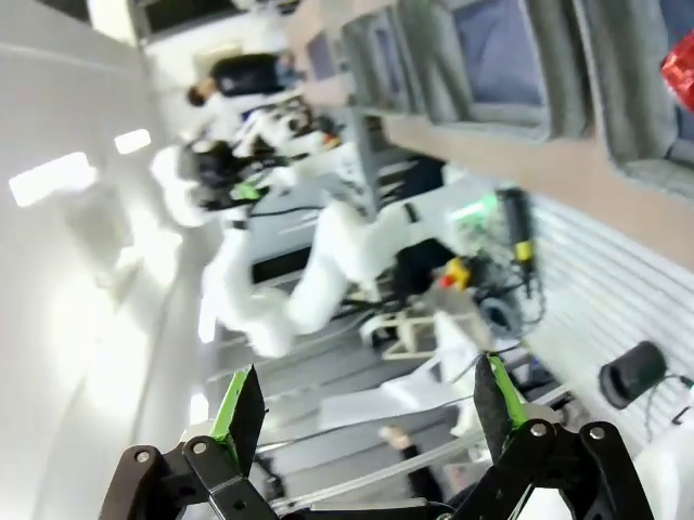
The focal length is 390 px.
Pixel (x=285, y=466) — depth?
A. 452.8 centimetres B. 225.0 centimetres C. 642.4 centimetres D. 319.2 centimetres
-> D
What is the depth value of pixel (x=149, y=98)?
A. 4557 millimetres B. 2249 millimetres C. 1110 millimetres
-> A
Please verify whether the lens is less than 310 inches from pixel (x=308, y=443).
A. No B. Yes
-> B
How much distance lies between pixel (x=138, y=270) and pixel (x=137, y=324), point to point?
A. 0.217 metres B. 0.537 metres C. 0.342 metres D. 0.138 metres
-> B
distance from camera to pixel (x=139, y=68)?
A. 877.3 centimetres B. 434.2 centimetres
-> B
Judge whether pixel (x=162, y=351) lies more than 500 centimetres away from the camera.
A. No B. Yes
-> A
